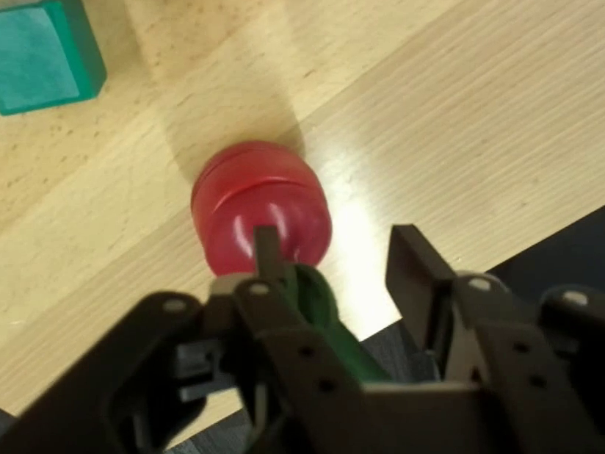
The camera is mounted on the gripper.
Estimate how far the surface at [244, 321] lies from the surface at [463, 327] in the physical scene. Roughly 4.6 centimetres.
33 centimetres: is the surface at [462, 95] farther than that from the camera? No.
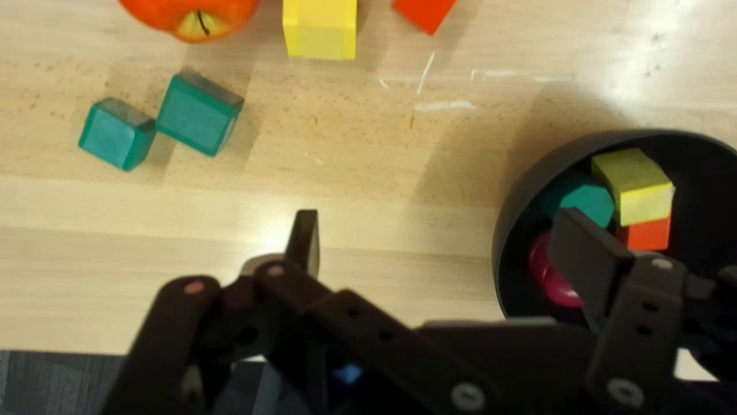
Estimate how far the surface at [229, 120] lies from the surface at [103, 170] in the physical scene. Roughly 11.6 centimetres.
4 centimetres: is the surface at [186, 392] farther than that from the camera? Yes.
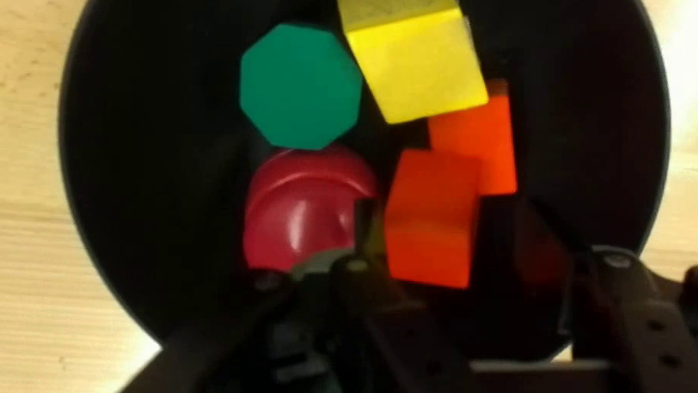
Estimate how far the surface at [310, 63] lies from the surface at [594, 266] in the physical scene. Roughly 9.9 centimetres.
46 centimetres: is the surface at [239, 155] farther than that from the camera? No.
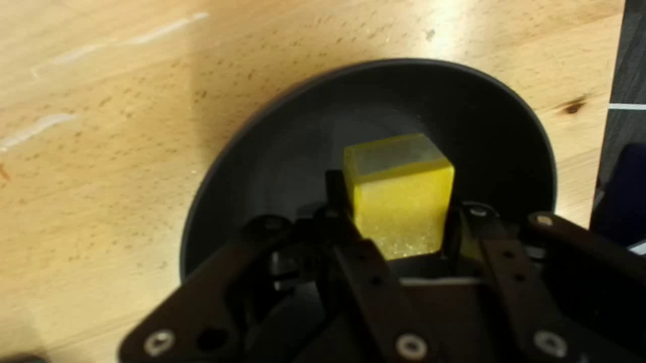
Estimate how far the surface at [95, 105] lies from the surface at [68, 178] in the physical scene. Roughly 4.0 centimetres.
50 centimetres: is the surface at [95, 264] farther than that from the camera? No.
